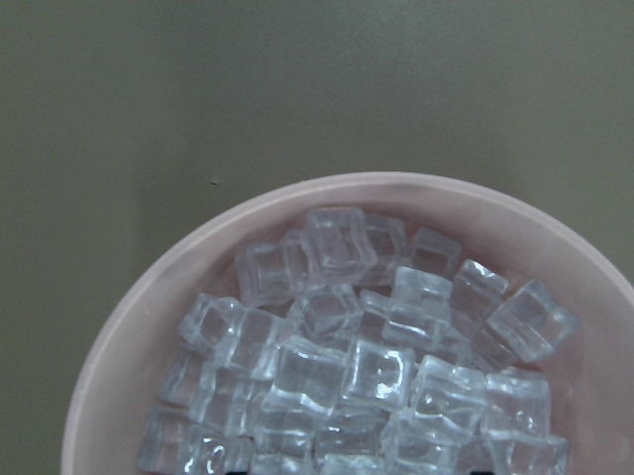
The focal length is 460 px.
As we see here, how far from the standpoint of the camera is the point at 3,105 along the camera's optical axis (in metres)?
0.228

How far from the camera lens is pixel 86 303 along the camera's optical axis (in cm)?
23.7

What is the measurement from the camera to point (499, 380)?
185mm

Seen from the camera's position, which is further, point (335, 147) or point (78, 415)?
point (335, 147)

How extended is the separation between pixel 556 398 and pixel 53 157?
0.257 meters

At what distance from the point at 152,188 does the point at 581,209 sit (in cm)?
22.1

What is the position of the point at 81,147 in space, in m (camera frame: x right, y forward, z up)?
(-0.119, 0.230, 0.044)

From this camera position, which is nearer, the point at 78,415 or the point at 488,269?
the point at 78,415

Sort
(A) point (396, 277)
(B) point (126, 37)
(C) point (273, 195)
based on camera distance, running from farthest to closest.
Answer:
(B) point (126, 37)
(A) point (396, 277)
(C) point (273, 195)

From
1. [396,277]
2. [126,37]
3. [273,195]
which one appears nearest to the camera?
[273,195]

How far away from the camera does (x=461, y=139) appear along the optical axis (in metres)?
0.234

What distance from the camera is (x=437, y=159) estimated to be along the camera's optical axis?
234 mm

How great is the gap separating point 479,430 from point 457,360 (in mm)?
29

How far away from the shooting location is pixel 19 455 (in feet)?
0.797

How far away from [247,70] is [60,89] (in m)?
0.093

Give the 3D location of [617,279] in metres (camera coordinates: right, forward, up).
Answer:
(0.092, 0.140, -0.013)

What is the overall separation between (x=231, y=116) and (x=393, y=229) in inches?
4.11

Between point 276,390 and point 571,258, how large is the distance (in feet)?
0.369

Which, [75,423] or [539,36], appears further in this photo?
[539,36]

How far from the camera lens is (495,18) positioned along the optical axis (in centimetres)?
22.9

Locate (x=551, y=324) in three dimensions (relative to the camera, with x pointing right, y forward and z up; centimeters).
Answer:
(9.0, 17.7, -3.4)

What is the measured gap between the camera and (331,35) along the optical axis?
228 millimetres

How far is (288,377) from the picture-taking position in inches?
6.82
